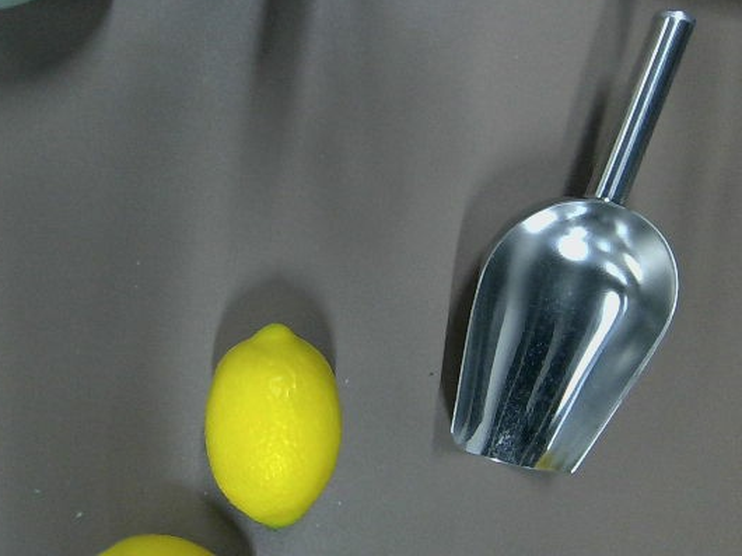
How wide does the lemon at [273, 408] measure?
6.1 centimetres
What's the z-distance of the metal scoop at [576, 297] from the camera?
32.4 centimetres
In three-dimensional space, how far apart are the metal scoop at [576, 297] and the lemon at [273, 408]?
16.2 centimetres
